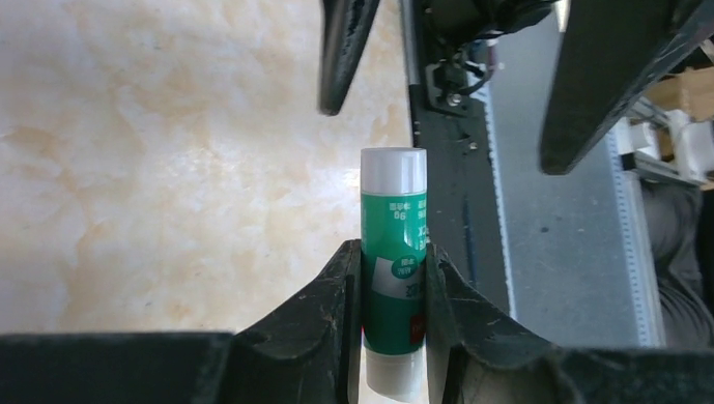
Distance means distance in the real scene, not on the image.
how far away is point x=694, y=84 from point x=475, y=132
268.0 cm
how far point x=171, y=136 from point x=569, y=242
49.7 cm
Quick one: point x=694, y=84 nearer the lens than point x=171, y=136?
no
Give me the depth of point x=475, y=132.
47.5 cm
